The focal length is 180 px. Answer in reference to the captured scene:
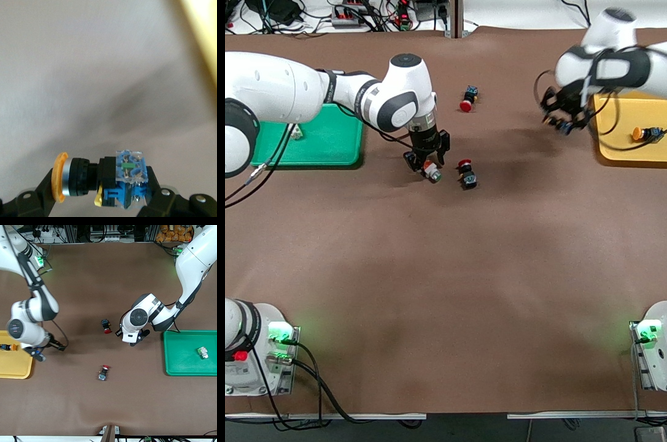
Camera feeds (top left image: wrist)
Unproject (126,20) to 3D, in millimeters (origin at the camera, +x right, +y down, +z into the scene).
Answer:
(18, -87, 173)

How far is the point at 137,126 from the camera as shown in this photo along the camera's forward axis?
0.679 ft

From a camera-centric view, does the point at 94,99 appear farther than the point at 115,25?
Yes

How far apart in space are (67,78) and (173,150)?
0.153 m

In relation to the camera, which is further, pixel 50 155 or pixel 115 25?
pixel 50 155

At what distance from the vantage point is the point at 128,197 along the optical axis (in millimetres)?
126

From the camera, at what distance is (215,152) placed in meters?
0.205

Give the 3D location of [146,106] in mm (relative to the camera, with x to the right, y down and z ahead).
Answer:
(43, -2, 198)

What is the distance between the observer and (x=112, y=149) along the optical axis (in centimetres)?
22.0

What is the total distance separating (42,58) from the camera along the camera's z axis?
7.64 inches

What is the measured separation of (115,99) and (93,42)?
0.065 m

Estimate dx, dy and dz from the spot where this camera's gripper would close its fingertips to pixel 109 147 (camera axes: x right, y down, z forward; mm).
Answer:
(8, -12, 56)

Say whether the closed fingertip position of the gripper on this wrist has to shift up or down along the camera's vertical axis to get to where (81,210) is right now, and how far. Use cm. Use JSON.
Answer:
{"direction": "down", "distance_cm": 9.1}

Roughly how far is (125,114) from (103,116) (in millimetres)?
26

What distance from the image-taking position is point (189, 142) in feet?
0.674

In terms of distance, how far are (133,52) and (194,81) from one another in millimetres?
72

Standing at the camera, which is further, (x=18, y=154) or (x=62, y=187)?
(x=18, y=154)

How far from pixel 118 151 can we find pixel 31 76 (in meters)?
0.133

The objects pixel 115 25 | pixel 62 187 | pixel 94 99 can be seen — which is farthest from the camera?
pixel 94 99

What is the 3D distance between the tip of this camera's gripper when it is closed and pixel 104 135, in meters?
0.058

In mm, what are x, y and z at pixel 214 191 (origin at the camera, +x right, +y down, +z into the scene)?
(139, 109, 223)

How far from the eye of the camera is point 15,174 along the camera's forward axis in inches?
9.83

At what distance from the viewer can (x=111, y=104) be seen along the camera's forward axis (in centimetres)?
20.2

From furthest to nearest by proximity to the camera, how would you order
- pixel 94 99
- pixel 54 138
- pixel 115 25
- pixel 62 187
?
pixel 54 138 > pixel 94 99 > pixel 115 25 > pixel 62 187

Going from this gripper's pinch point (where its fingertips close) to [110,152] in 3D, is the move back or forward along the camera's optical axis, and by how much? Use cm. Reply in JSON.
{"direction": "forward", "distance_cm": 5.9}

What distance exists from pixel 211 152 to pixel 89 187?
0.518 feet

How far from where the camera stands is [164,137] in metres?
0.207
